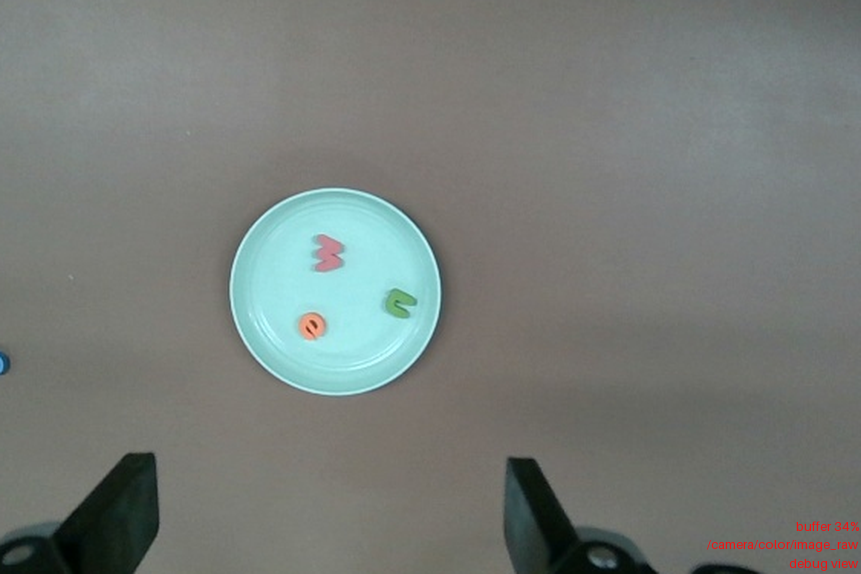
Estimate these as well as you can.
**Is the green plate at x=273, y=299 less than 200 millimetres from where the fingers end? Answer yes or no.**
No

